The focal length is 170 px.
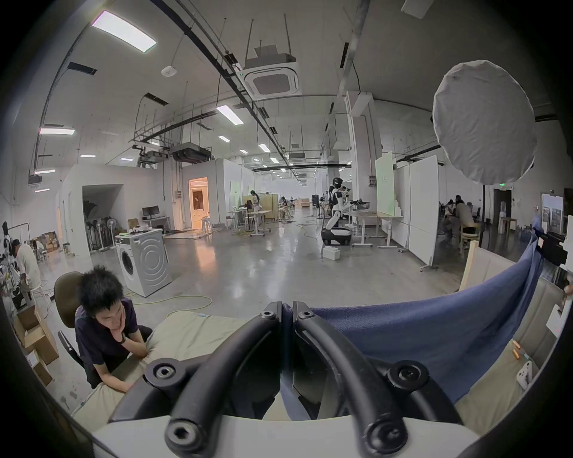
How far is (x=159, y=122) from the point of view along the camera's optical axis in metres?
4.15

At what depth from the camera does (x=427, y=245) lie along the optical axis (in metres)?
2.14

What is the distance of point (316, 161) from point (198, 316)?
720.1 cm

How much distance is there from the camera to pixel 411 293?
1.65 m

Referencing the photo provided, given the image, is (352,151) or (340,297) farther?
(352,151)

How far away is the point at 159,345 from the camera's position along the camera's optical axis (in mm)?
574

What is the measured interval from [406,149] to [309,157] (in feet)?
13.69

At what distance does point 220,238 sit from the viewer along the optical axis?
195.27 inches

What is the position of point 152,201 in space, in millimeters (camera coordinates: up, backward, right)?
(1159, -5434, -5450)

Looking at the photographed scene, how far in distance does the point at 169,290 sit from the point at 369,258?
341.2cm

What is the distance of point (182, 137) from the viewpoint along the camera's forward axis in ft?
17.58

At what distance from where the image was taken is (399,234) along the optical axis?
3.29 m

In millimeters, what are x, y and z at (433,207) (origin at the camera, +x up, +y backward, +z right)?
(333, -1932, 2222)

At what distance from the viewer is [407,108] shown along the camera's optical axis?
426.5cm

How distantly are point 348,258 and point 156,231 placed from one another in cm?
320.7

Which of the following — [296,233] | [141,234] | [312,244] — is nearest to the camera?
[141,234]

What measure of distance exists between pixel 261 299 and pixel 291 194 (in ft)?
17.98

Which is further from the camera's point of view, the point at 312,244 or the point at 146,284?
the point at 312,244

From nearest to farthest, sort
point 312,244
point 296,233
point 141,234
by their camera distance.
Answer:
point 141,234 < point 312,244 < point 296,233

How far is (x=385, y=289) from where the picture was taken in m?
1.87

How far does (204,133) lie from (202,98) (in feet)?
7.63

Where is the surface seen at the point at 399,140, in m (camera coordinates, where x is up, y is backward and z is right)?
(3.584, -5.188, 4.508)

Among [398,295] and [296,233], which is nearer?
[398,295]
